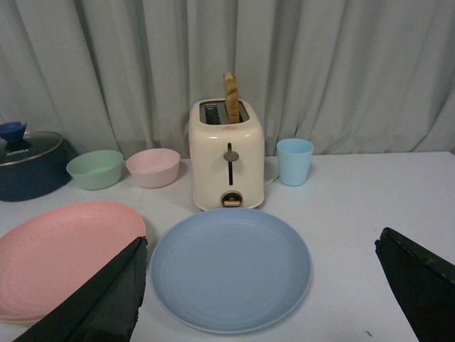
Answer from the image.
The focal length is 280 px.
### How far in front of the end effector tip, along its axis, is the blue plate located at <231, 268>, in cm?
Around 21.1 centimeters

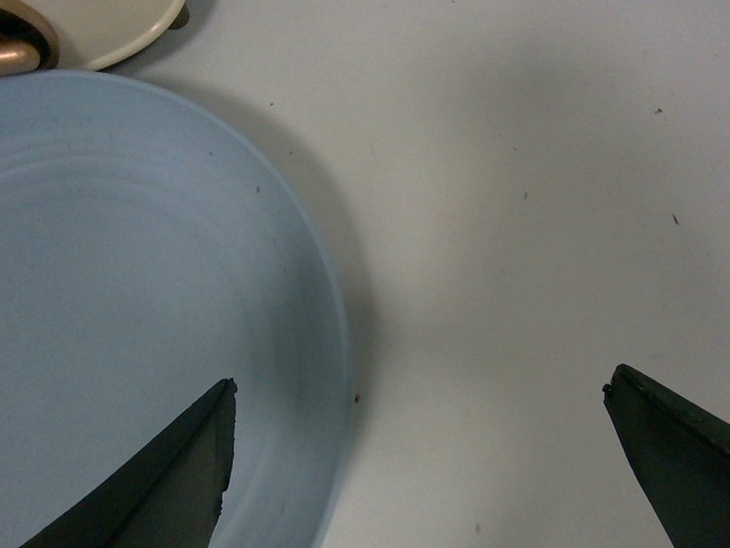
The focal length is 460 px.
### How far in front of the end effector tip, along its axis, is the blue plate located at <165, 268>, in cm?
Around 7.6 centimeters

